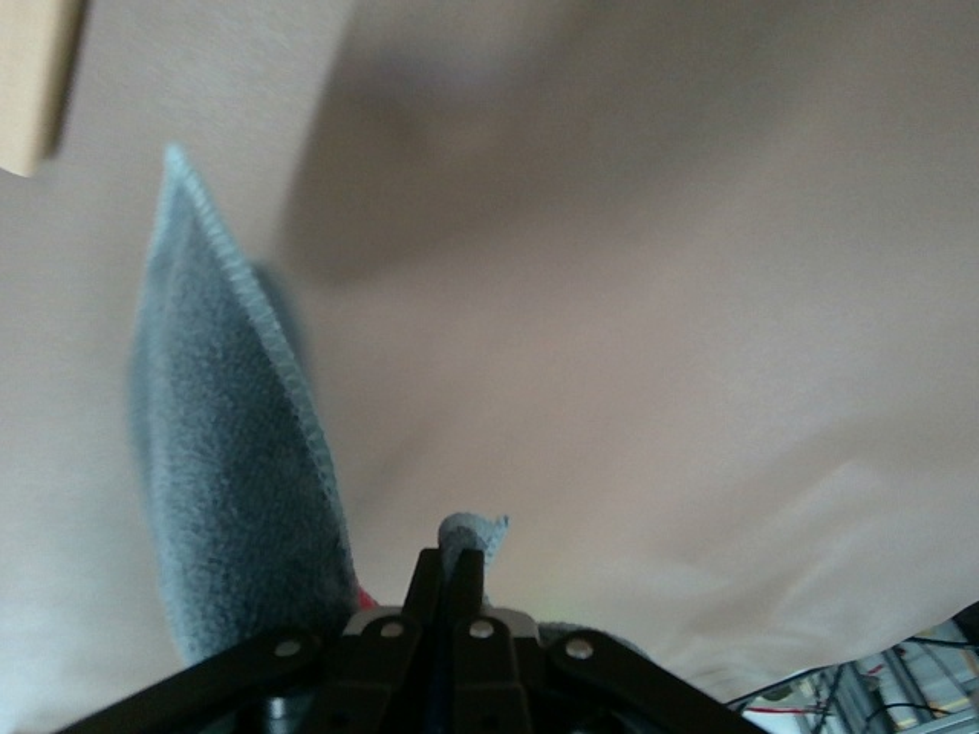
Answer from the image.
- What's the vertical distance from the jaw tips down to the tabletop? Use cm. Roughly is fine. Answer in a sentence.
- The drop is 19cm.
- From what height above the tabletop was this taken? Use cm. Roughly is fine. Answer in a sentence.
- The camera is at 28cm.
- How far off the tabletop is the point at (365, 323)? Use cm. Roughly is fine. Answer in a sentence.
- It's 0cm up.
